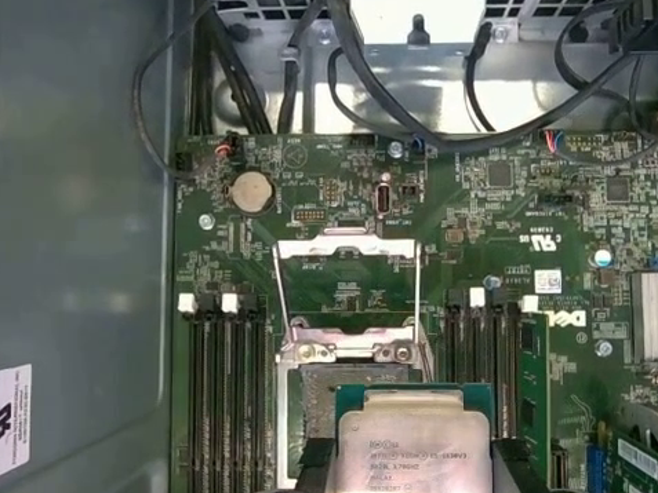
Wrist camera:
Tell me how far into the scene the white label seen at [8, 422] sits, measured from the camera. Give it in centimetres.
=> around 15.8 cm
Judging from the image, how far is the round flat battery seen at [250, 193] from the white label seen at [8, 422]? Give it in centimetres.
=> around 14.1 cm
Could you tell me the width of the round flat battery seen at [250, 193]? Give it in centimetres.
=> around 2.2 cm
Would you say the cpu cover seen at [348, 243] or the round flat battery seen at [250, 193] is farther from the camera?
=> the round flat battery
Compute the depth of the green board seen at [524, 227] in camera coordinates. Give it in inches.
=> around 10.6 in
